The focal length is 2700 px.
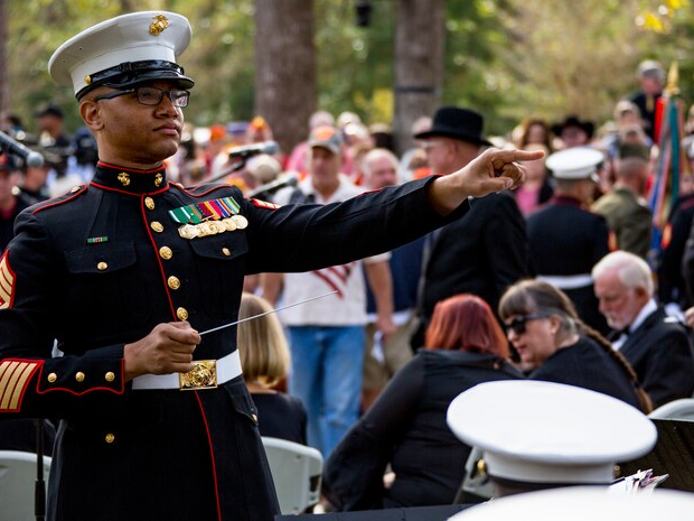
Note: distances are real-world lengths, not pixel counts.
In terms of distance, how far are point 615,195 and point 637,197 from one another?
22cm

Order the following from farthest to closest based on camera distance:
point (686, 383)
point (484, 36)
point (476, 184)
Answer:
point (484, 36) → point (686, 383) → point (476, 184)

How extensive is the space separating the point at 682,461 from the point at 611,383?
4123mm

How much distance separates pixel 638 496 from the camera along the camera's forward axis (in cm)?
354

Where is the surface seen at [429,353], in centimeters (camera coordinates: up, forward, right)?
(-38, 1109, 34)

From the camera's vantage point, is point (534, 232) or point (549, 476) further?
point (534, 232)

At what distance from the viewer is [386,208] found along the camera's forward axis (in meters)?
7.15

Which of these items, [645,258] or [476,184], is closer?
[476,184]

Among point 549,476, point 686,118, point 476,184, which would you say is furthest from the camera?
point 686,118

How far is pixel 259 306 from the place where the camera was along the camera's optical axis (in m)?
11.2

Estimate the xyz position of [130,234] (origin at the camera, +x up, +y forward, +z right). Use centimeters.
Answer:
(7, 718, -58)

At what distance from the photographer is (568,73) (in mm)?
53373

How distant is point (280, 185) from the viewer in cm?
1272

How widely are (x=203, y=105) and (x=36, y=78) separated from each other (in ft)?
17.3

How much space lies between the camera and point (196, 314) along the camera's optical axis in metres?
7.09

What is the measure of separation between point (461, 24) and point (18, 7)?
13.2 meters

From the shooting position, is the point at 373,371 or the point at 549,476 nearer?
the point at 549,476

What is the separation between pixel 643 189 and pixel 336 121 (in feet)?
127

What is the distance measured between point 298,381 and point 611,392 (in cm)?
595

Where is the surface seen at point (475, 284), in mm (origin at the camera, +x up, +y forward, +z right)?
(-131, 15054, 716)

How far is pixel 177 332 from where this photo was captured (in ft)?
21.5

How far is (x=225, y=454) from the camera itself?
23.1 feet

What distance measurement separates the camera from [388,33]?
2265 inches
